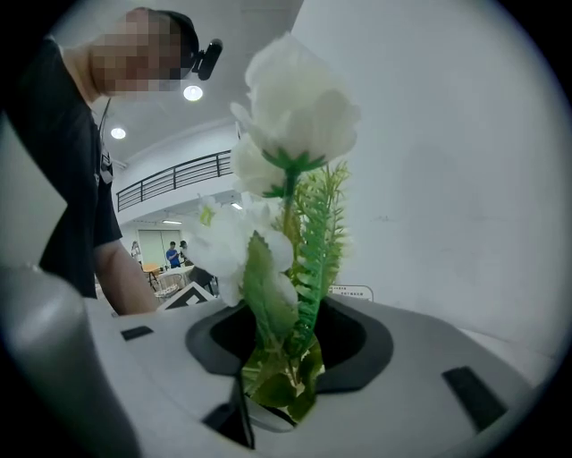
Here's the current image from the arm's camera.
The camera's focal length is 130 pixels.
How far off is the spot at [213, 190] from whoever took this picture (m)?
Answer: Approximately 3.430 m.
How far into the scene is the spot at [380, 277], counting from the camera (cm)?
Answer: Approximately 44.1 cm.
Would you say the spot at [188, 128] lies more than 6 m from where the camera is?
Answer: No.
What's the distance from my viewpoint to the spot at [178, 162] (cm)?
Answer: Approximately 321.4 cm.
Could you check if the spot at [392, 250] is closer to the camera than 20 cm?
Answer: No.
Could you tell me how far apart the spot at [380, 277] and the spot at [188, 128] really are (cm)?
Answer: Approximately 557.3 cm.
